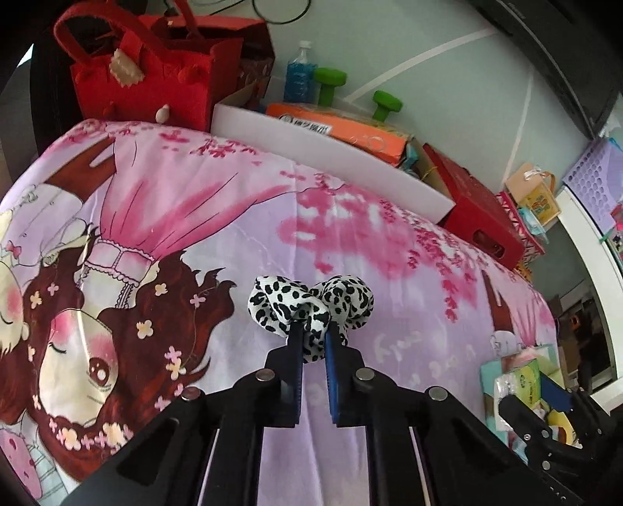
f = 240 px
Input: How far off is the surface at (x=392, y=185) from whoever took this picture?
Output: 0.328 metres
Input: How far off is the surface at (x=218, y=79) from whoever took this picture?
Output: 0.225 metres
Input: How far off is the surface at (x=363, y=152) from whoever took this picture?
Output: 0.302 metres
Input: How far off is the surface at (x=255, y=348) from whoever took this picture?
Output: 0.148 metres
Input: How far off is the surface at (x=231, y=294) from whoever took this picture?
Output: 0.163 metres
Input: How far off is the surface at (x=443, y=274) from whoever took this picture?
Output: 0.276 metres
